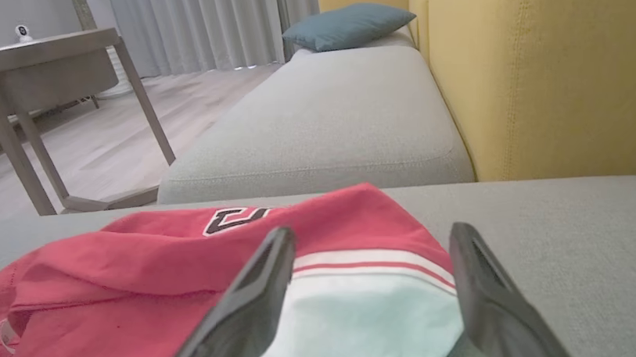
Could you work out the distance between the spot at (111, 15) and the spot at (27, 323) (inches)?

171.5 in.

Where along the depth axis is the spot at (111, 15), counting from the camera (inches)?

154.4 in.

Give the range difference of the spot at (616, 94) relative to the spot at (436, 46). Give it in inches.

-28.2 in.

